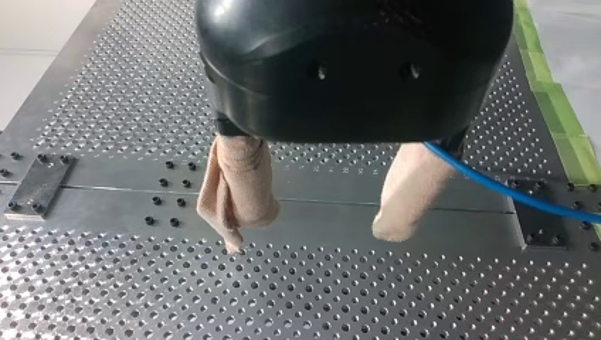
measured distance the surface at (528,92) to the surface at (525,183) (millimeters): 199
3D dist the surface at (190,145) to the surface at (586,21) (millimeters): 777
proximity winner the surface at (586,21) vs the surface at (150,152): surface at (150,152)
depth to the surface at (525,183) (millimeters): 559
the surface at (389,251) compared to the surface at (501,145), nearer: surface at (389,251)
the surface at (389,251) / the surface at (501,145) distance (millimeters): 248
